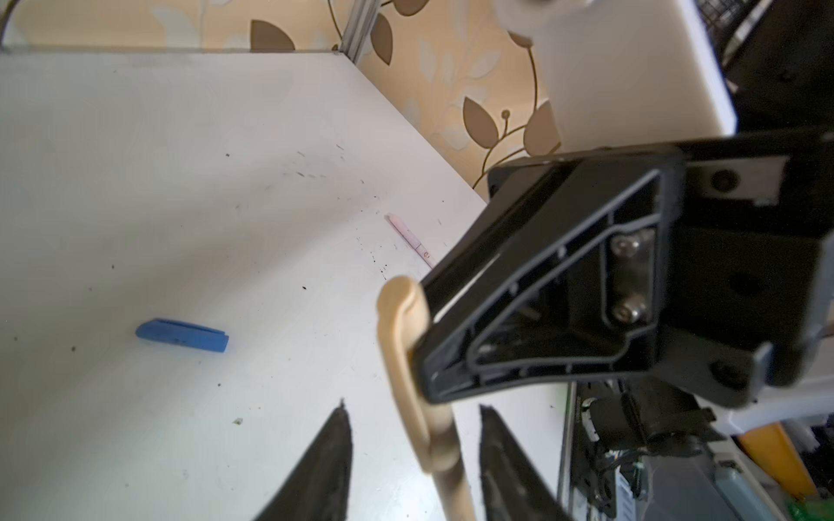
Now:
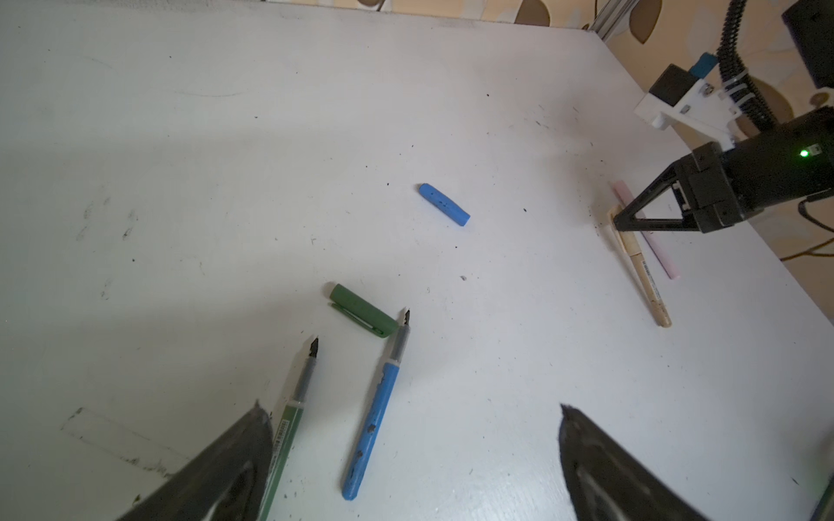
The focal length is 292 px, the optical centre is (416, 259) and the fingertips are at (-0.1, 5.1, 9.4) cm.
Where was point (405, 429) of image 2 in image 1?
out of view
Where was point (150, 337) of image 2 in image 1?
out of view
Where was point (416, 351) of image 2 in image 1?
out of view
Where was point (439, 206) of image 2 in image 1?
[178, 343]
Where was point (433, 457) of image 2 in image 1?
out of view
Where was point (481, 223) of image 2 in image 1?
[250, 334]
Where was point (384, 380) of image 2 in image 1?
out of view
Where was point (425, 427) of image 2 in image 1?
out of view
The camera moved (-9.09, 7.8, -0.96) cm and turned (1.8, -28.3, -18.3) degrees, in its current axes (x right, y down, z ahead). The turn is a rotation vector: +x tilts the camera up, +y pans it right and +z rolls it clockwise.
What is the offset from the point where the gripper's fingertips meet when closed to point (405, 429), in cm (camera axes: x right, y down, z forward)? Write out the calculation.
Match in image 1: out of view, so can't triangulate
Depth ≈ 21.2 cm
Right of the camera ≈ -0.8 cm
Down from the camera ≈ 11.6 cm
Offset = (right, down, depth) - fingertips = (-0.8, 11.6, 21.2) - (-0.1, 5.1, 9.4) = (-0.7, 6.5, 11.8) cm
Would closing now pinch that exact spot? no
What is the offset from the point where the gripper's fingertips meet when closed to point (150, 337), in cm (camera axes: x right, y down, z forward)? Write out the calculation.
Match in image 1: out of view, so can't triangulate
Depth ≈ 19.1 cm
Right of the camera ≈ -17.5 cm
Down from the camera ≈ 4.8 cm
Offset = (right, down, depth) - fingertips = (-17.5, 4.8, 19.1) - (-0.1, 5.1, 9.4) = (-17.4, -0.3, 9.7) cm
Would closing now pinch that exact spot? no
